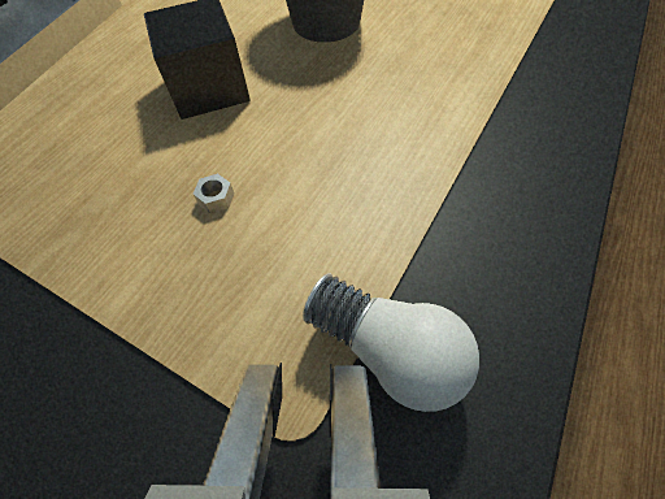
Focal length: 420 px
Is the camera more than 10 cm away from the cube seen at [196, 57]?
Yep
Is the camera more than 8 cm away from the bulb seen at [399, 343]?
Yep
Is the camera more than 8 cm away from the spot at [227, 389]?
Yep
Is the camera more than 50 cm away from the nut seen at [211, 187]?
Nope
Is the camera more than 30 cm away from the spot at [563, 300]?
Nope
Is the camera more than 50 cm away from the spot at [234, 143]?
Nope
